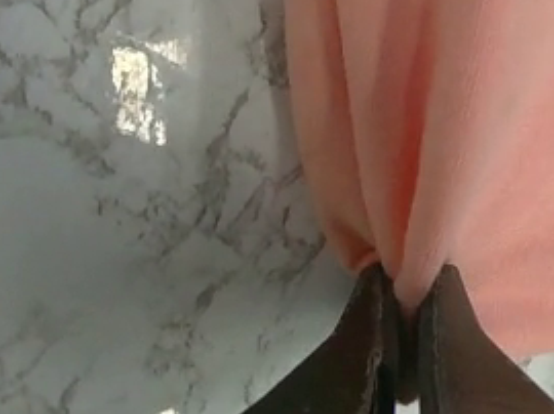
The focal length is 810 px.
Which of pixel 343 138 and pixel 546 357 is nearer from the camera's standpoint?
pixel 343 138

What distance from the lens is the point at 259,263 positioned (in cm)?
14.1

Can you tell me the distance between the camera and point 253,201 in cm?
13.7

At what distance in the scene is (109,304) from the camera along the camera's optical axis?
0.430ft

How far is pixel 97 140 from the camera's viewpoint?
0.404 ft

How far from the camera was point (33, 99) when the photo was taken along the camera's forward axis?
0.12 meters

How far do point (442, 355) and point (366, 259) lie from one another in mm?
46

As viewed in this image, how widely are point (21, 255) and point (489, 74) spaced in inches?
3.07

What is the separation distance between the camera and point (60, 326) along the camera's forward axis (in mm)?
129

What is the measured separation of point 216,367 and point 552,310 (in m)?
0.07

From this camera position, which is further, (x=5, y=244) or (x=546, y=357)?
(x=546, y=357)

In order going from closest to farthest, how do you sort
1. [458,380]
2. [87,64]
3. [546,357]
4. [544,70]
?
[458,380] → [87,64] → [544,70] → [546,357]

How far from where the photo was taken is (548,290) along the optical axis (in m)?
0.16

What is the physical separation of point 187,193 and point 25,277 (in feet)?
0.09

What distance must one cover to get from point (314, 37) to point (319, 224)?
0.109 ft

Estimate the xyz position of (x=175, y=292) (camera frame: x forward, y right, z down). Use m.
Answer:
(0.135, -0.016, 0.014)

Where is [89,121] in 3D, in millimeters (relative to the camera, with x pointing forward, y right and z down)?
(122, -26, -12)

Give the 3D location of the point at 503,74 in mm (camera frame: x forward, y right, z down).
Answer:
(136, 39, -23)

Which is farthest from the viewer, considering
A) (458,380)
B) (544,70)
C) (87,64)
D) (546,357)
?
(546,357)

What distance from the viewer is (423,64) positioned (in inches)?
5.12

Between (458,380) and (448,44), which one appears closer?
(458,380)

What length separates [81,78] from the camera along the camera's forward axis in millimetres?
120

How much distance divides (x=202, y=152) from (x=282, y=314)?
0.03 metres
